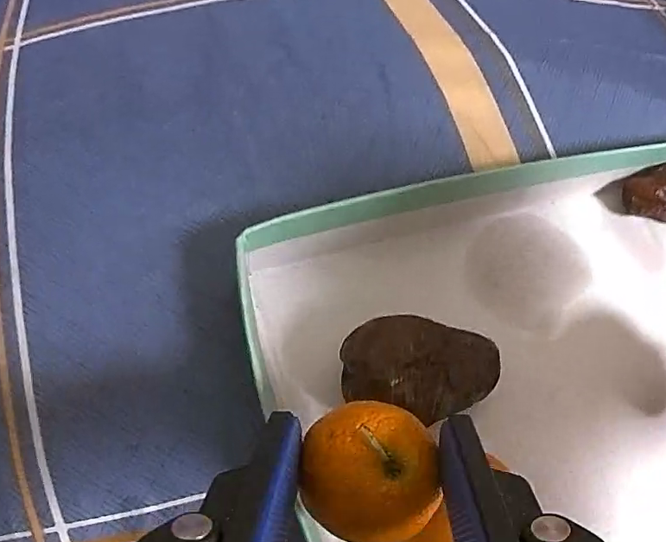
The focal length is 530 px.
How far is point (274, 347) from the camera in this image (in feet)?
0.582

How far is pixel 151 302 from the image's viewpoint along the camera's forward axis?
7.05 inches

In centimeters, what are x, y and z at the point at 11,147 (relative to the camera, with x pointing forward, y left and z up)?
(19.3, 13.8, 5.3)

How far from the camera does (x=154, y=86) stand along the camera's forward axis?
0.701 ft

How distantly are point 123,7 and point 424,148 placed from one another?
170 mm

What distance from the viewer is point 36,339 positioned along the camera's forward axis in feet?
0.550

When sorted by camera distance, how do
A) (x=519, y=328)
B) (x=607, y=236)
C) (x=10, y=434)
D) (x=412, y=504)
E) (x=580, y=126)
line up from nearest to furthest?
(x=412, y=504)
(x=10, y=434)
(x=519, y=328)
(x=607, y=236)
(x=580, y=126)

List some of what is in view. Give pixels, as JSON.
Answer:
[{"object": "white tray", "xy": [261, 319]}]

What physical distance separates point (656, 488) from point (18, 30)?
14.50 inches

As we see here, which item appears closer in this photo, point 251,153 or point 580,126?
point 251,153

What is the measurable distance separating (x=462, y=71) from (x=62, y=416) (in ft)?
0.738

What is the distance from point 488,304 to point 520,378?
3.0cm

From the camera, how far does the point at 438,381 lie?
0.153 m

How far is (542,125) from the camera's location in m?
0.234

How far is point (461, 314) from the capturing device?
7.56 inches

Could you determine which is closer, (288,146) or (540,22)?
(288,146)

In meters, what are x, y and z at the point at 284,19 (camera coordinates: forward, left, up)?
(0.239, 0.025, 0.123)

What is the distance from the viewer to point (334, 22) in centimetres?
24.2
